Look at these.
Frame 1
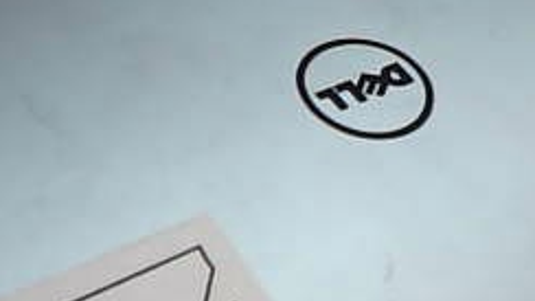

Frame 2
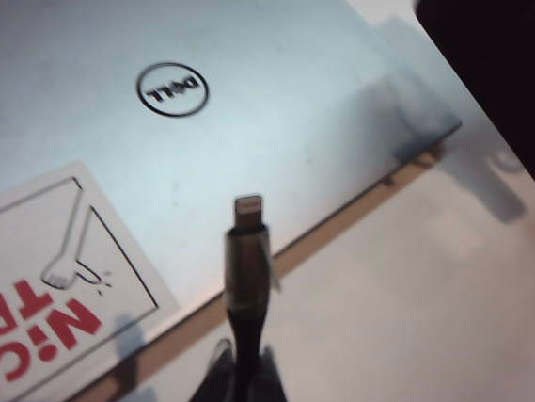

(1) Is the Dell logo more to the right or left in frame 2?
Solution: Left
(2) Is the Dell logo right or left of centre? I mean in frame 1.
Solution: Right
